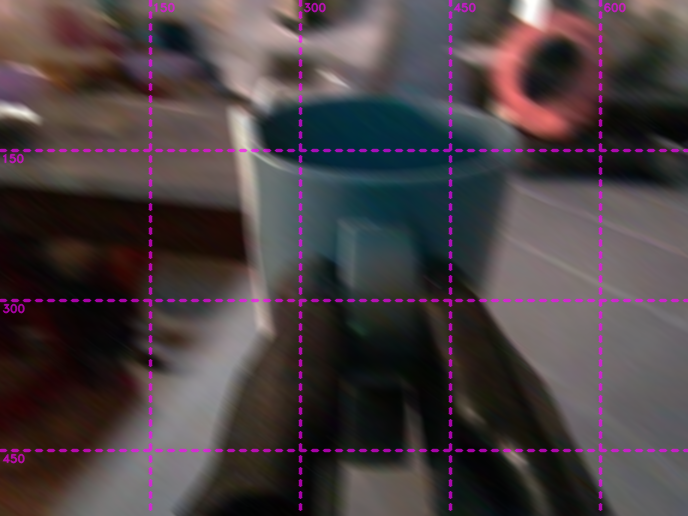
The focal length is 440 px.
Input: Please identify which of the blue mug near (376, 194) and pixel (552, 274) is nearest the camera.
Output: the blue mug near (376, 194)
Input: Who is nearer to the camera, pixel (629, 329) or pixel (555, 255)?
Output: pixel (629, 329)
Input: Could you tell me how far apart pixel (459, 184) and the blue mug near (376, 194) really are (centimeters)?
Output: approximately 1.8 cm
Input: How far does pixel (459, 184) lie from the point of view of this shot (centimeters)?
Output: approximately 8.8 cm
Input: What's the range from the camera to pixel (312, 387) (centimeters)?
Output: approximately 6.0 cm
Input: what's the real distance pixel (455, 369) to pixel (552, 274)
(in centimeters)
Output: approximately 21.7 cm
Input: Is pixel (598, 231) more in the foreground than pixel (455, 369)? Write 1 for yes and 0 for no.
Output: 0
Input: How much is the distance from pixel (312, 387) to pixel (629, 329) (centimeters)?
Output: approximately 20.2 cm
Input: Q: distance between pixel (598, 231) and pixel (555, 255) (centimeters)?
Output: approximately 5.6 cm
